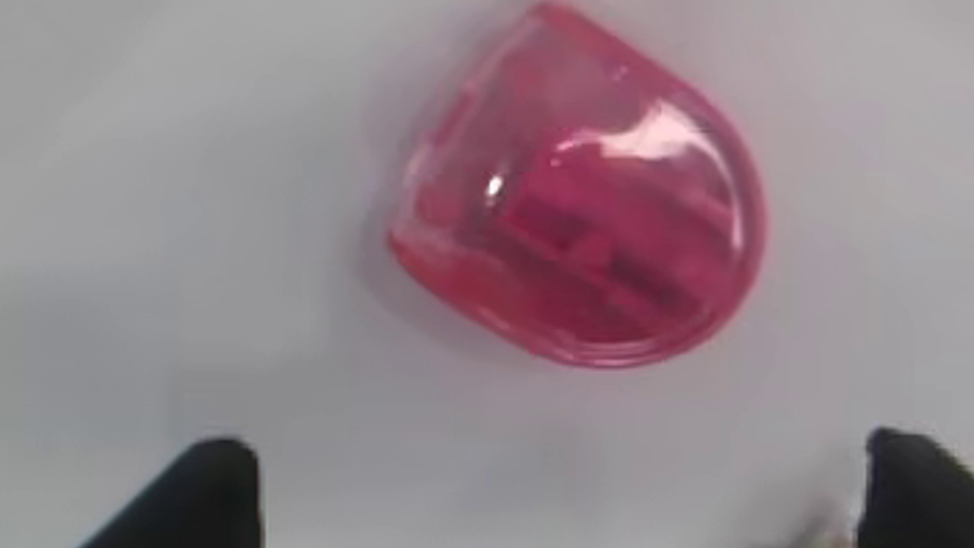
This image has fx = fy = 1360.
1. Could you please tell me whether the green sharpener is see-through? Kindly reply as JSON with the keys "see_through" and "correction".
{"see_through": true, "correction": "The sharpener is pink, not green."}
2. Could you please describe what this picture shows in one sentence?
A translucent pink pencil sharpener lies on a plain pale grey-white surface, with dark gripper fingertips at the bottom corners of the view.
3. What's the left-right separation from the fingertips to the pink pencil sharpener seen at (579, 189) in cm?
0.2 centimeters to the right.
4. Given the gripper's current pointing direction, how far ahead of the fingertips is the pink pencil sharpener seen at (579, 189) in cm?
~4.1 centimeters.
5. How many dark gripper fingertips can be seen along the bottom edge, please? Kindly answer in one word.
Two
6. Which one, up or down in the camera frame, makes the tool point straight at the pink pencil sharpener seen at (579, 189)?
Up.
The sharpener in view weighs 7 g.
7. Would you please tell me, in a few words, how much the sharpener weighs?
It weighs 7 g.
